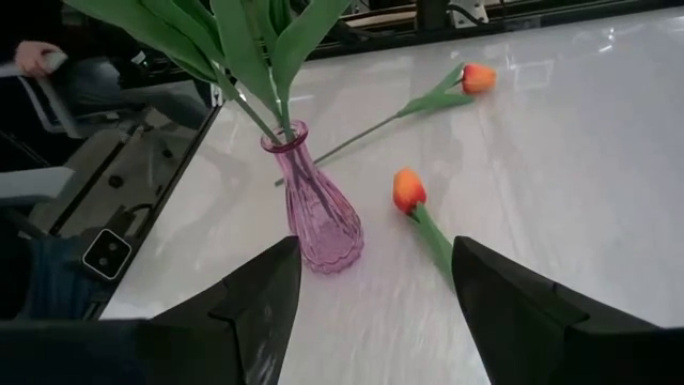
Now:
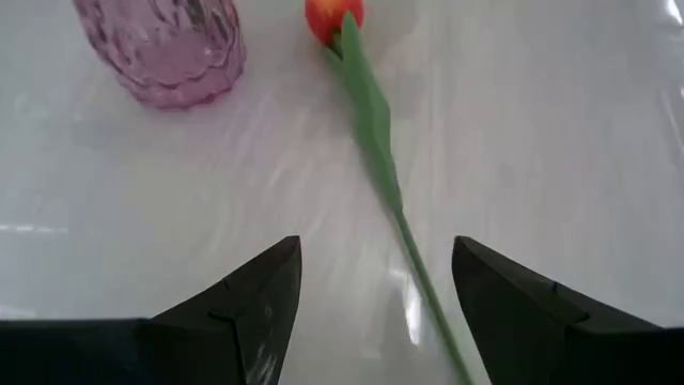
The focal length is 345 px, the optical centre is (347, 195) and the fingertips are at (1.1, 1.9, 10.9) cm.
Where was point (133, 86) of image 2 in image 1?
[313, 266]
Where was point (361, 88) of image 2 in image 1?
[432, 235]
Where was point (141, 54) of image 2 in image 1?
[318, 250]
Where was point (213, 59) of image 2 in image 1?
[351, 244]
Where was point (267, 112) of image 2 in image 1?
[382, 262]
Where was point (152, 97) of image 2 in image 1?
[322, 270]
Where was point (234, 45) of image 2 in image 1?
[360, 233]
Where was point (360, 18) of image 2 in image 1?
[424, 199]
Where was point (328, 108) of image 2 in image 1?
[417, 251]
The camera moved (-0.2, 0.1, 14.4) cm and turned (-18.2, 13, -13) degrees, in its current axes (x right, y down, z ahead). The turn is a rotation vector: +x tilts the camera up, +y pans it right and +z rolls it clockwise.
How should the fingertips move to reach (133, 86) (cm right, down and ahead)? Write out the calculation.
Match in image 1: (313, 266)
Lens distortion: small
Corrected for the turn = (313, 266) rotated by (18.2, -13, 13) degrees = (228, 137)
Disparity in x = 228 − 133 = 95 px
Pixels from centre = 228 − 347 = -119 px
Depth = (focal length × move right − pixels from centre × move ahead) / disparity = (345 × (-0.2) − (-119) × 14.4) / 95 = (-69 − (-1713.6)) / 95 = 1644.6 / 95 = 17.3 cm
Right of the camera ≈ -10.9 cm
Down from the camera ≈ -5.5 cm
Offset = (right, down, depth) − fingertips = (-10.9, -5.5, 17.3) − (1.1, 1.9, 10.9) = (-12.0, -7.4, 6.4) cm
Between the fingers? no
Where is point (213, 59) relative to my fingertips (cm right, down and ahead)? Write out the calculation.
Match in image 1: (351, 244)
Lens distortion: small
Corrected for the turn = (351, 244) rotated by (18.2, -13, 13) degrees = (273, 124)
Disparity in y = 124 − 59 = 65 px
Pixels from centre = 124 − 195 = -71 px
Depth = (focal length × move down − pixels from centre × move ahead) / disparity = (345 × 0.1 − (-71) × 14.4) / 65 = (34.5 − (-1022.4)) / 65 = 1056.9 / 65 = 16.3 cm
Right of the camera = (x − centre x) × depth / focal length = (213 − 347) × 16.3 / 345 = -6.3 cm
Down from the camera = (y − centre y) × depth / focal length = (59 − 195) × 16.3 / 345 = -6.4 cm
Offset = (right, down, depth) − fingertips = (-6.3, -6.4, 16.3) − (1.1, 1.9, 10.9) = (-7.4, -8.3, 5.4) cm
Between the fingers? no
